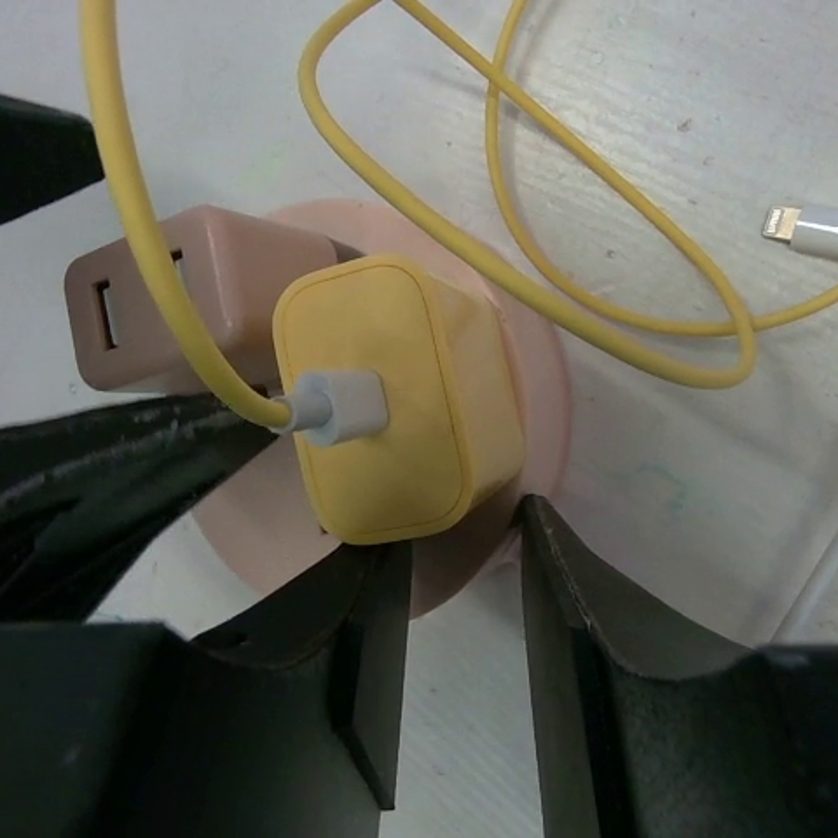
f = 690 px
Q: Someone says the yellow plug is farther from the camera than the round pink socket. Are they right?
a. yes b. no
A: b.
Q: Compared with the round pink socket, which side edge of the frame is the yellow plug farther from, right or left?
a. right b. left
A: b.
Q: At a constant speed, which of the round pink socket or the yellow plug would the camera reach sooner if heading straight for it?
a. the round pink socket b. the yellow plug
A: b.
Q: If the yellow plug is struck on the side facing toward the round pink socket, which way does it get knocked from the camera's view, left or right?
a. right b. left
A: a.
